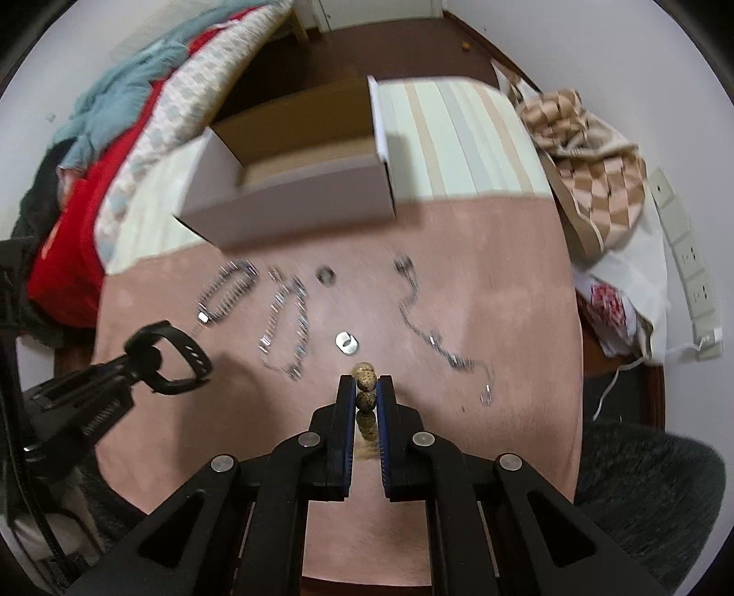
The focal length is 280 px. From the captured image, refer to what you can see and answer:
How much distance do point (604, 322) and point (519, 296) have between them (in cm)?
45.4

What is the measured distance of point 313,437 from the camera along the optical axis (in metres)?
0.075

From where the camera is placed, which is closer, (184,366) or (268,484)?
(268,484)

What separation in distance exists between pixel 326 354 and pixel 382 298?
0.190 ft

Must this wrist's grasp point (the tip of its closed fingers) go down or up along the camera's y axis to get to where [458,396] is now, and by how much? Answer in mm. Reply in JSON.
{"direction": "down", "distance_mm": 22}

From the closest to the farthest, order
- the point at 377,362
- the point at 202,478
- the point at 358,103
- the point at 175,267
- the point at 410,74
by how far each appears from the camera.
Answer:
the point at 202,478 < the point at 377,362 < the point at 358,103 < the point at 175,267 < the point at 410,74

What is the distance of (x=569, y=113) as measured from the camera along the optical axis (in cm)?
39.2

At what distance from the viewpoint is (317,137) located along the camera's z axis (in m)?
0.257

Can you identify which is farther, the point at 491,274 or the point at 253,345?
the point at 253,345

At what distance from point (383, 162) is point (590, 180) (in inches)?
23.81

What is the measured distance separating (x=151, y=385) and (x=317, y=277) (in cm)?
15.4

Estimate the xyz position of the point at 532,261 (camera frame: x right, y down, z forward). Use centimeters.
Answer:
(13.2, -4.0, 19.3)

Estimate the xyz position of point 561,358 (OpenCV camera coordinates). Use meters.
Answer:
(0.145, 0.035, 0.170)

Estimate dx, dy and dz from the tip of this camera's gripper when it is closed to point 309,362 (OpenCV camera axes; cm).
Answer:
(-4.2, 0.2, 7.7)

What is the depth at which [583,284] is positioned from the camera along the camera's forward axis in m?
0.480

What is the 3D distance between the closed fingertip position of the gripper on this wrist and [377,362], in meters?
0.068

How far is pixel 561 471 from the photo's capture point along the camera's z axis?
0.148 metres

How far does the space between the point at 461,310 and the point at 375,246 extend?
0.083 m

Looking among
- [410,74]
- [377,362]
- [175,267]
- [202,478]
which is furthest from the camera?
[410,74]

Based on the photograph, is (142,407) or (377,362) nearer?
(377,362)

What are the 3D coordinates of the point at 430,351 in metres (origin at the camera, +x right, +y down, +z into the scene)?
(0.046, 0.028, 0.192)

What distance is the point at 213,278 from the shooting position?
0.809ft

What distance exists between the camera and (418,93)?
0.264 metres

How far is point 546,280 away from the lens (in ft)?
0.613

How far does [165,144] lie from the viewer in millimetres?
389

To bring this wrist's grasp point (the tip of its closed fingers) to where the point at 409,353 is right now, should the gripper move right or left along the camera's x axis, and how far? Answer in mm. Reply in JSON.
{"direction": "right", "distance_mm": 30}

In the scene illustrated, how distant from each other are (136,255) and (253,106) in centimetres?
123.2
